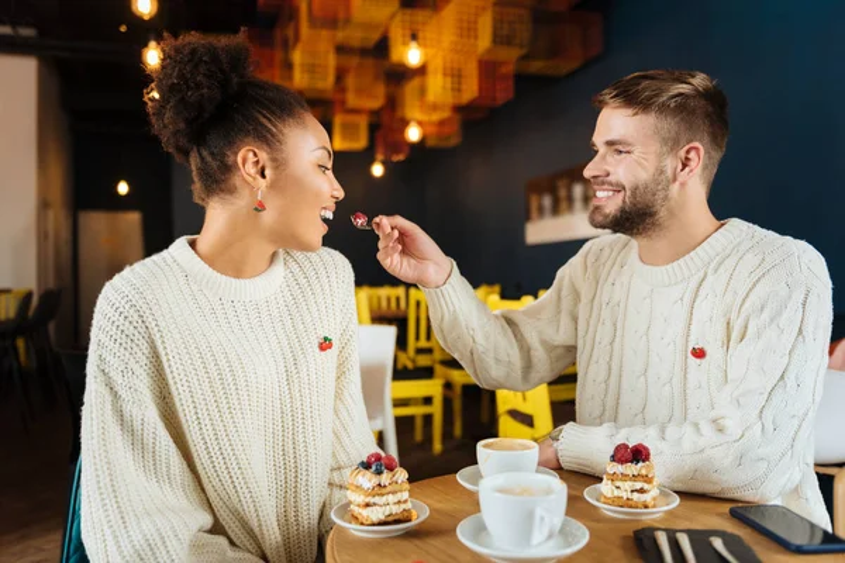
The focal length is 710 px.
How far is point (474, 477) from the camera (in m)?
1.208
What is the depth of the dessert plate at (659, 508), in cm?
108.7
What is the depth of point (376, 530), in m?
1.006
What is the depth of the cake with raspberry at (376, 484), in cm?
103.9
